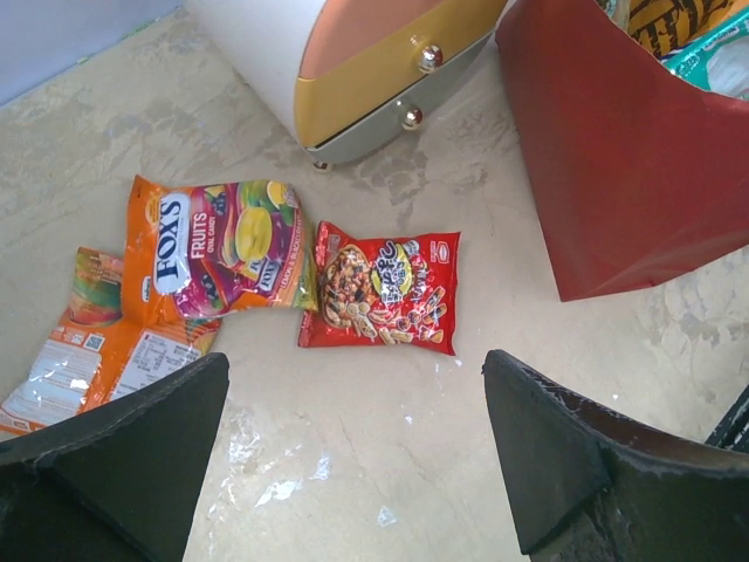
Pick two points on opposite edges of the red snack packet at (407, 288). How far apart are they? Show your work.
True size ≈ 12.4 cm
Opposite edges: (320, 284), (455, 291)
Size in the image = √((455 - 320)² + (291 - 284)²) = 135 px
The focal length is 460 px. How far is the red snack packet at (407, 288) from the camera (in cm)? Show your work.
Distance = focal length × true size / size in the image = 460 × 12.4 / 135 = 42.3 cm
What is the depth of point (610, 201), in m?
0.327
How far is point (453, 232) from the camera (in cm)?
46.8
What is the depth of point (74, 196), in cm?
42.1
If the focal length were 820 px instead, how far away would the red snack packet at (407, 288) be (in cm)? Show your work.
Distance = focal length × true size / size in the image = 820 × 12.4 / 135 = 75.3 cm
